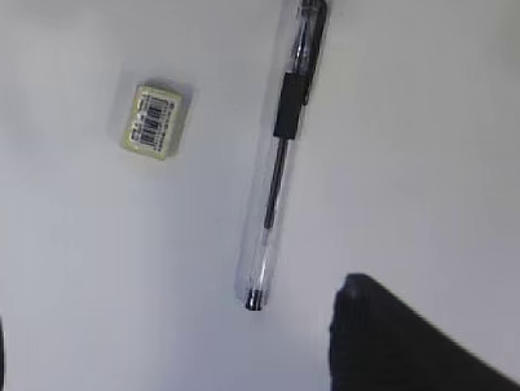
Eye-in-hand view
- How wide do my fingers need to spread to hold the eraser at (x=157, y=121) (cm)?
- 2.6 cm.
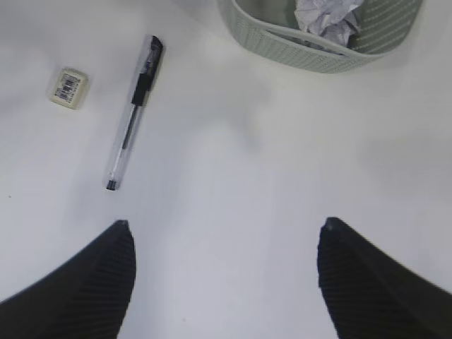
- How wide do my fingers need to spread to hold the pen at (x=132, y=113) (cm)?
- 1.7 cm.
